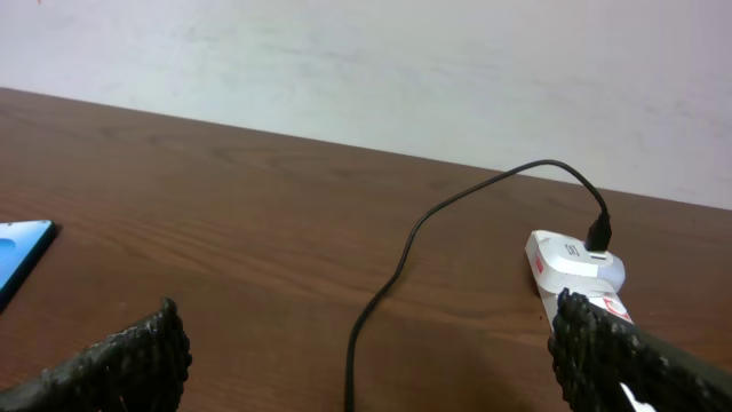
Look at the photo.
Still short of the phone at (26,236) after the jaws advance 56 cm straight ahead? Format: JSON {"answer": false}
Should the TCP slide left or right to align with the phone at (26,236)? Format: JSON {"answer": "left"}
